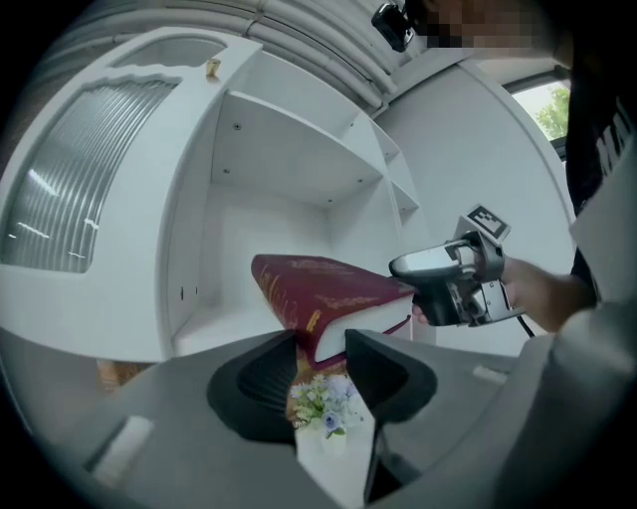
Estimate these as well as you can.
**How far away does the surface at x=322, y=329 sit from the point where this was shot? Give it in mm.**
83 mm

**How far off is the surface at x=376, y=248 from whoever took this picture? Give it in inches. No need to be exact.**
15 in

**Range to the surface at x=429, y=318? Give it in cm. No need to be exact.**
17 cm

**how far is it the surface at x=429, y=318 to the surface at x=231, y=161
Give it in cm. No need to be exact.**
45 cm

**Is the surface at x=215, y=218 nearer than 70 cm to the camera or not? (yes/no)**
yes

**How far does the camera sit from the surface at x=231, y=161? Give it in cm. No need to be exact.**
26 cm

